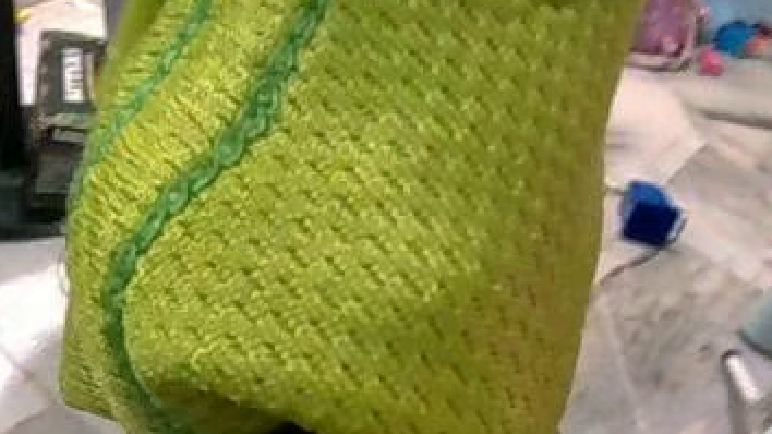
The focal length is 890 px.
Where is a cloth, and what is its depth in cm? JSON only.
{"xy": [336, 221], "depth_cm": 5.8}
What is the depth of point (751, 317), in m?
1.33
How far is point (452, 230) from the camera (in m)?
0.06
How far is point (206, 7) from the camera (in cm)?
6.8
